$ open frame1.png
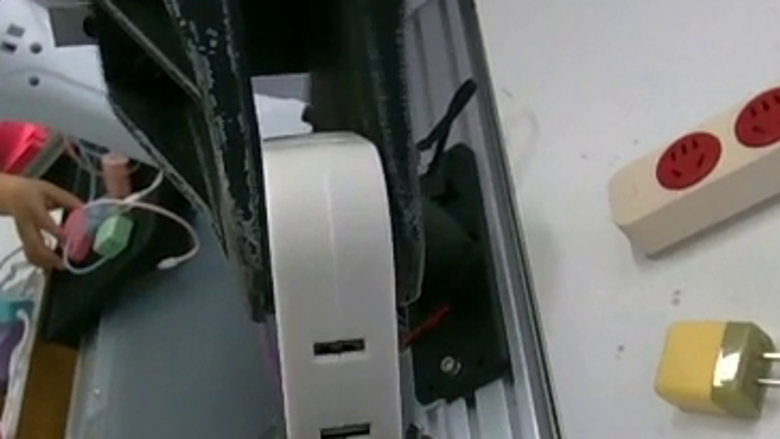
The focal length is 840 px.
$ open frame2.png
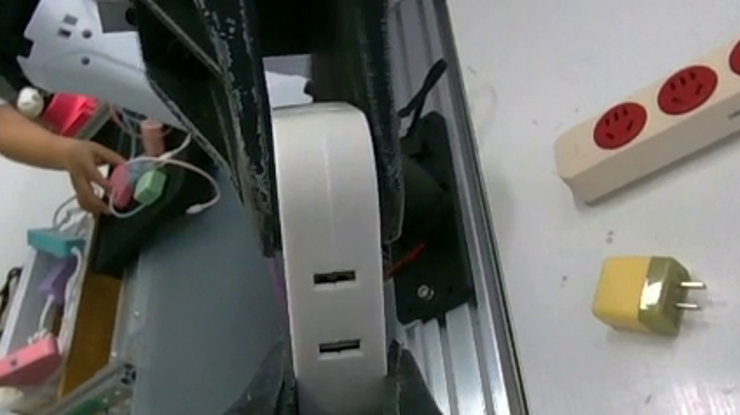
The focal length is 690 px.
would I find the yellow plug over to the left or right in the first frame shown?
right
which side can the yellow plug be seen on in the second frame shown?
right
